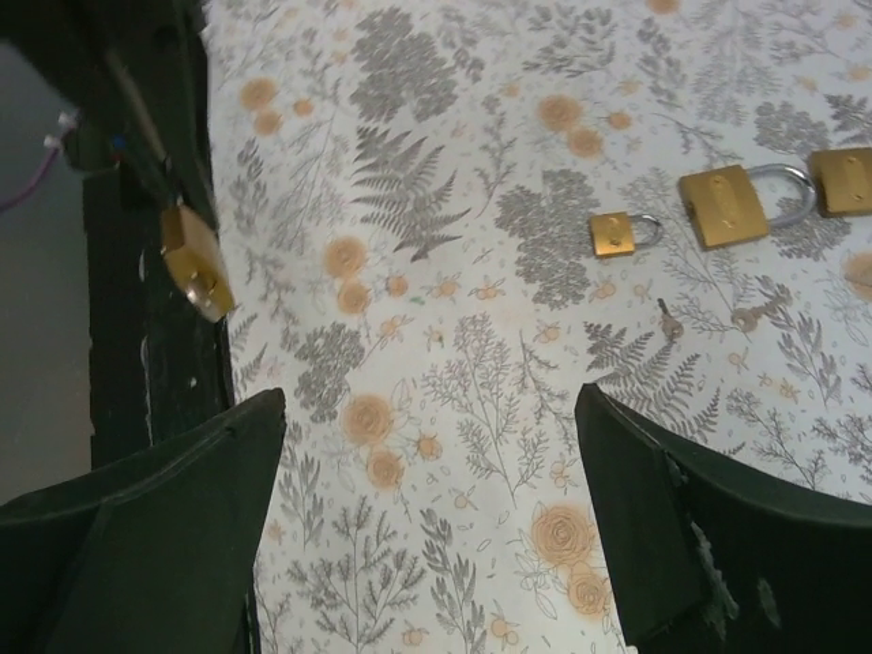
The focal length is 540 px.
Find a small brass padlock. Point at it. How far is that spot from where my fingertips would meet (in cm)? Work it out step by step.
Where the fingertips would meet: at (431, 402), depth ≈ 14.9 cm
Small brass padlock: at (192, 251), depth ≈ 16.3 cm
Forward = object depth − fingertip depth = 16.3 − 14.9 = 1.4 cm
Right of the fingertips ≈ -7.3 cm
Down from the fingertips ≈ -4.4 cm
Straight-line distance = √(forward² + right² + down²) = √(1.4² + (-7.3)² + (-4.4)²) = 8.6 cm
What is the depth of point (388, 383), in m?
0.437
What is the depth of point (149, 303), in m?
0.489
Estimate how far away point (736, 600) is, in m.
0.072
